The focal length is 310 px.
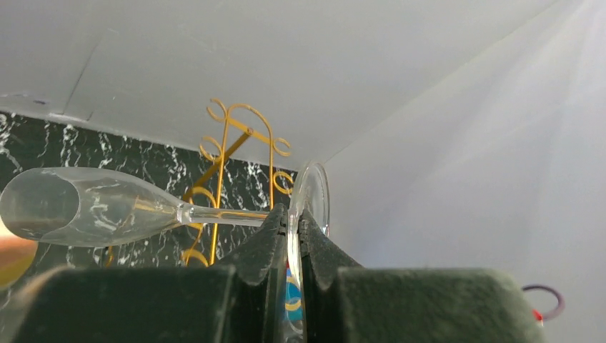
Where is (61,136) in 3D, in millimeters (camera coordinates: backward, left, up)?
(-594, 460, 73)

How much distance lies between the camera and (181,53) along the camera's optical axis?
58.7cm

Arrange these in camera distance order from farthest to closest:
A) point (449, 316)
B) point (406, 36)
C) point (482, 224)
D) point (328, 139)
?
point (328, 139) > point (482, 224) > point (406, 36) > point (449, 316)

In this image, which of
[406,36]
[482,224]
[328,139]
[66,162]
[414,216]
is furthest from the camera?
[328,139]

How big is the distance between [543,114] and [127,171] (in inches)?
37.88

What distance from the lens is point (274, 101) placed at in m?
0.79

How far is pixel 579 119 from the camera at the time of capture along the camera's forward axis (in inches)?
26.82

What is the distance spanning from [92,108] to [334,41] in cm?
52.8

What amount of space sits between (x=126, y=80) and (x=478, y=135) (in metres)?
0.85

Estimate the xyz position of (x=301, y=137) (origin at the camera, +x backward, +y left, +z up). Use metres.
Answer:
(-0.968, -0.014, 0.116)

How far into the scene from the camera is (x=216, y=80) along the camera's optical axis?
671mm

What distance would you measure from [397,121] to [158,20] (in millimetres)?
731

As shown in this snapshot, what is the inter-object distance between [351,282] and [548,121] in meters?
0.91

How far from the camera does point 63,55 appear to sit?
1.684ft

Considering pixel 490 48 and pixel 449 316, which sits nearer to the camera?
pixel 449 316

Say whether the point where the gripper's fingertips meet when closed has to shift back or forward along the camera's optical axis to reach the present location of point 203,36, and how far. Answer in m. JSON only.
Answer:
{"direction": "forward", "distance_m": 0.424}

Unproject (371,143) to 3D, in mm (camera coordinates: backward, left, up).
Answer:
(-1040, -250, 105)

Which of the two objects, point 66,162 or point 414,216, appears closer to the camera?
point 66,162

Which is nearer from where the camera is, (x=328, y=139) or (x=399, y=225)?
(x=399, y=225)

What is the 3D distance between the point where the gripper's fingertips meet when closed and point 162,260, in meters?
0.55

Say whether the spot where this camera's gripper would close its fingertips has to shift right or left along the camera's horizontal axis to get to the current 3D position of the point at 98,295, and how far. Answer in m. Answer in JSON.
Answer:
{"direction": "left", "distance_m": 0.018}

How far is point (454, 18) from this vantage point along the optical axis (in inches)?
28.63

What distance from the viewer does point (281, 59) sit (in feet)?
2.23

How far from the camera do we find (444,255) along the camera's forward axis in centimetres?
83.5

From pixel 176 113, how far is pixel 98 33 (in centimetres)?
23.0

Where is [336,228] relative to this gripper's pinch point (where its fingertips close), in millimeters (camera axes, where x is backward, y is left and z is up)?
(-935, -141, -171)

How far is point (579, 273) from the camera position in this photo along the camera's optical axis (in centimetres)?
64.5
